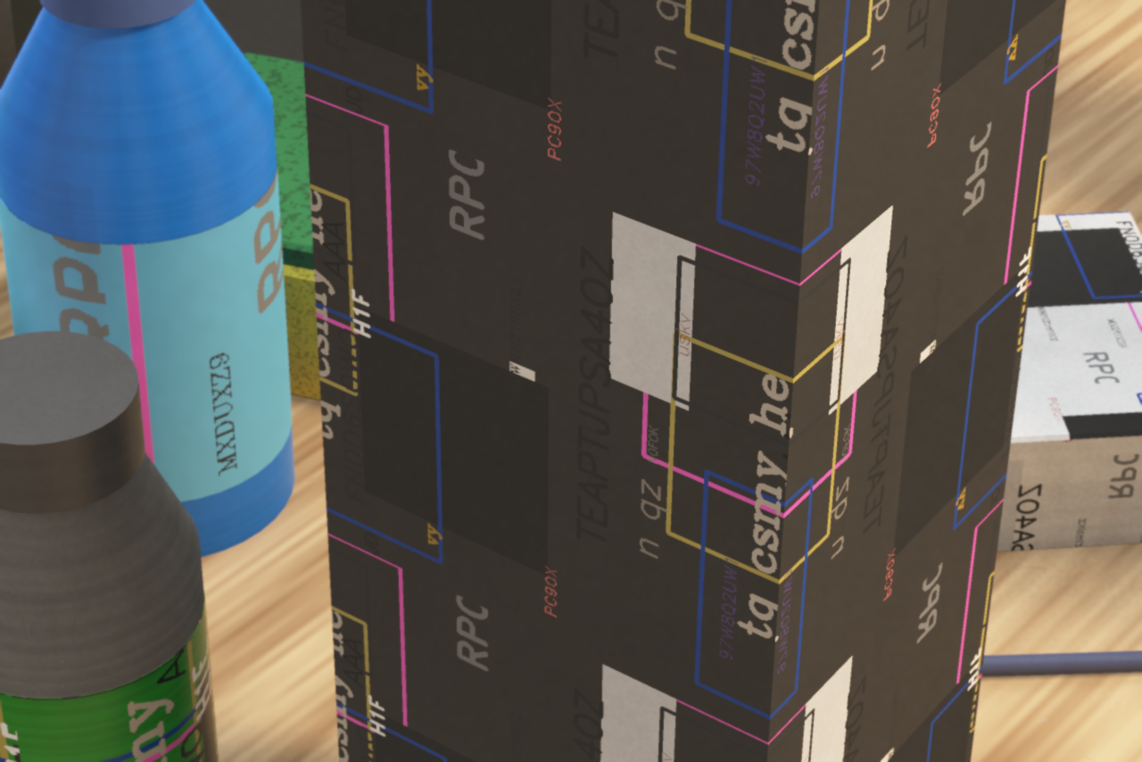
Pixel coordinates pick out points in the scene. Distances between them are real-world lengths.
The point at (884, 534) and the point at (533, 290) sit about 6.3 cm from each other.
The camera sees the point at (1004, 430) at a depth of 41.5 cm.
The depth at the point at (1070, 275) is 60.7 cm.
From the look of it, the point at (884, 534) is 39.0 cm from the camera.
A string stretched from the point at (139, 756) to the point at (1004, 430) would measure 14.8 cm.
The extra depth of the point at (190, 505) over the point at (533, 290) is 19.7 cm.
The photo places the point at (139, 756) at a depth of 45.4 cm.
Measured from the camera, the point at (444, 646) is 41.4 cm away.
